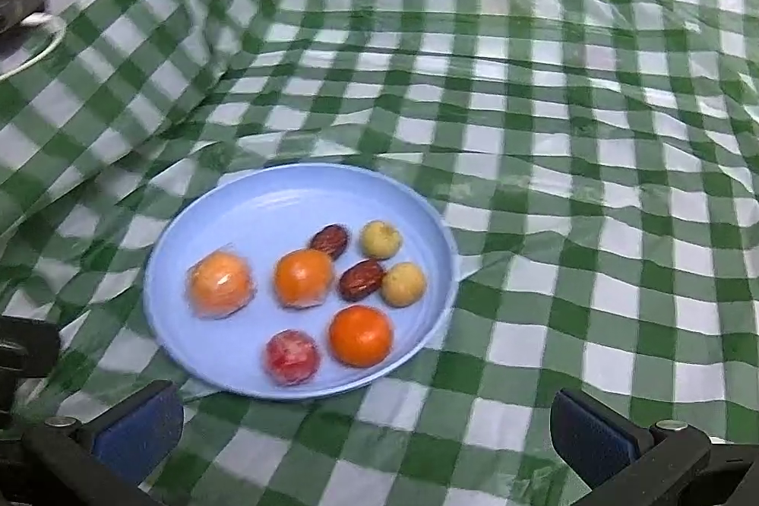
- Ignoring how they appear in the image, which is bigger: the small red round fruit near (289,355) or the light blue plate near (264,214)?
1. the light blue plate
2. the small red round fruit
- 1
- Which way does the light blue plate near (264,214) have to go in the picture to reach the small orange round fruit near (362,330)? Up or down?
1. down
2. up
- 1
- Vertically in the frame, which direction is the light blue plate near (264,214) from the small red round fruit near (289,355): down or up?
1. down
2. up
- 2
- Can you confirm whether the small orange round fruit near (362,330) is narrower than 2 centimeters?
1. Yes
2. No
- 2
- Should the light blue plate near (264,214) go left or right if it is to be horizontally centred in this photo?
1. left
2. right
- 2
